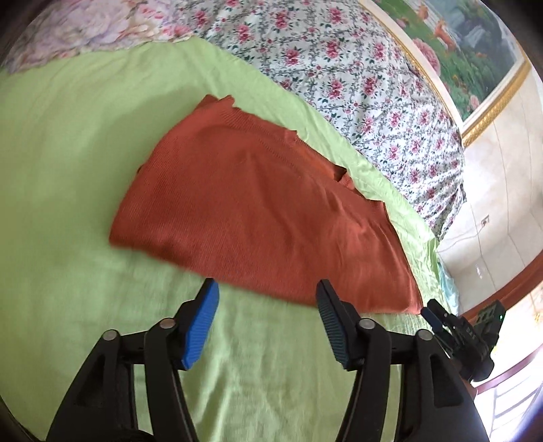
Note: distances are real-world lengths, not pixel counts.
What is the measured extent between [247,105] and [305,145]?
0.464 feet

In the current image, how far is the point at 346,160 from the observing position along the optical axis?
0.504 meters

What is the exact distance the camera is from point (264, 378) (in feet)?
0.410

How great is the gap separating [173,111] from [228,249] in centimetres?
20.7

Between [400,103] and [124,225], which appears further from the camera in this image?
[400,103]

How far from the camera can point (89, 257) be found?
3.86 inches

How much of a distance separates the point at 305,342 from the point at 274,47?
0.583 metres

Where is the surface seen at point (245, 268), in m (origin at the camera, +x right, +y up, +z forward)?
(-0.017, -0.031, 0.165)

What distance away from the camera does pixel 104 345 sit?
0.055 m

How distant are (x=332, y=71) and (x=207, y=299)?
0.571 meters

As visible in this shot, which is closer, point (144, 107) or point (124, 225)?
point (124, 225)

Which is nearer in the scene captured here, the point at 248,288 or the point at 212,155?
the point at 248,288

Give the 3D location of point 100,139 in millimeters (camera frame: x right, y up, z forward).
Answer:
(-160, 85, 140)

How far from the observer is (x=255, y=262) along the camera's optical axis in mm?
173

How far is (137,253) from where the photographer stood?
123 mm

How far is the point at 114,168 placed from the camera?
141mm

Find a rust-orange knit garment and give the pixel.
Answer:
(258,211)

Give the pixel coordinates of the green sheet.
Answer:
(68, 143)

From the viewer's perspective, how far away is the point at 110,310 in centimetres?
9.3
